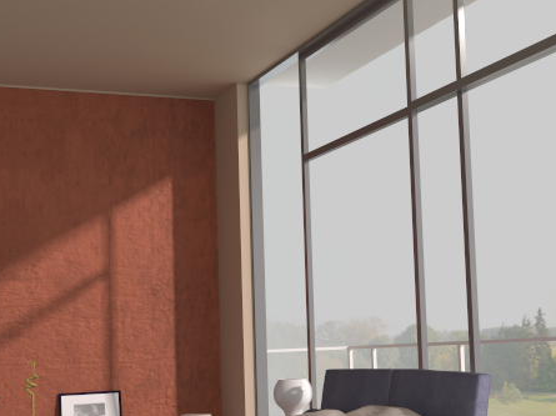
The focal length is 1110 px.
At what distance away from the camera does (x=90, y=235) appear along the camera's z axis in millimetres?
8773

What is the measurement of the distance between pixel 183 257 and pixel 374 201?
672 inches

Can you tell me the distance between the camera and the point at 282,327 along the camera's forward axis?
2619 cm

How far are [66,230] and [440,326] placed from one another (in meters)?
17.3

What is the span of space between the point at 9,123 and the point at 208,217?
168cm

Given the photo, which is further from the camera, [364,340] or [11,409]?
[364,340]

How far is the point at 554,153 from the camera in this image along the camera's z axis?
24537mm

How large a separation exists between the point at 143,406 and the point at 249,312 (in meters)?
1.12

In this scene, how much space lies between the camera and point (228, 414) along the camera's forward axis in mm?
8796

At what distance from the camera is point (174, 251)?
8.98 m

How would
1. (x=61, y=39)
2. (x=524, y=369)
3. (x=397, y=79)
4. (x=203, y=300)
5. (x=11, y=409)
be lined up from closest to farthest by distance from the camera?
(x=61, y=39)
(x=11, y=409)
(x=203, y=300)
(x=524, y=369)
(x=397, y=79)

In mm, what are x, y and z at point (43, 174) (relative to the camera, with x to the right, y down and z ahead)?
(-1770, -254, 8709)

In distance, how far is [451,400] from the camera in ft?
15.7

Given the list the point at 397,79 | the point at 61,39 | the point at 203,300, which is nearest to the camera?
the point at 61,39

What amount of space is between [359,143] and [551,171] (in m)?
4.58

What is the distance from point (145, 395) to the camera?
875cm

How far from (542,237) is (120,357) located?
56.5 feet

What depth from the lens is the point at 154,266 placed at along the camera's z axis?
351 inches

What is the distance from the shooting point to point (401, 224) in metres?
25.5

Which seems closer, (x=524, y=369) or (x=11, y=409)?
(x=11, y=409)

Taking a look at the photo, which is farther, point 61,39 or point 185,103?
point 185,103

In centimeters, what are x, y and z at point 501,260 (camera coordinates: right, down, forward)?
(504, 119, 2465)

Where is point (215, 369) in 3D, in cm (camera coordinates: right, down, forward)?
(-49, 129, 897)
